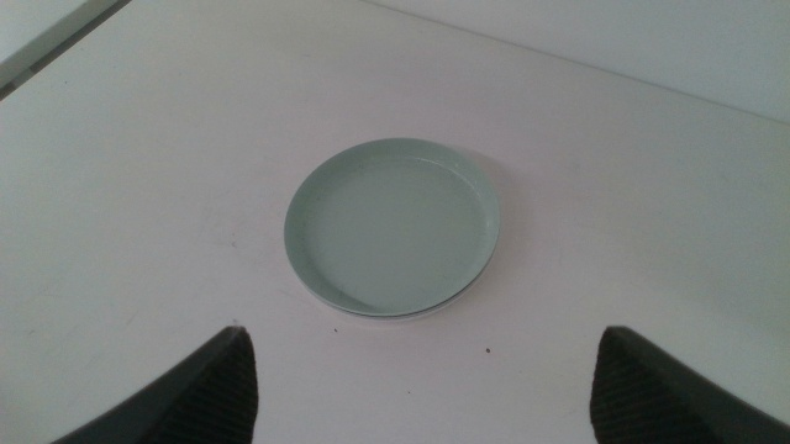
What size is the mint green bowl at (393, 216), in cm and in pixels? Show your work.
Real size ≈ 18.5 cm
Edge pixels: (285, 228), (498, 228)
Apparent size = 498 - 285 = 213 px
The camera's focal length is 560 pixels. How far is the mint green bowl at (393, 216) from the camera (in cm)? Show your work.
Distance = focal length × real size / apparent size = 560 × 18.5 / 213 = 48.6 cm
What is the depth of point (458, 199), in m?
0.507
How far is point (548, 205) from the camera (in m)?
0.502
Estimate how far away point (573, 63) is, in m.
0.595
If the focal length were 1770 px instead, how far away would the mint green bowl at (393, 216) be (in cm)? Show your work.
Distance = focal length × real size / apparent size = 1770 × 18.5 / 213 = 153.7 cm
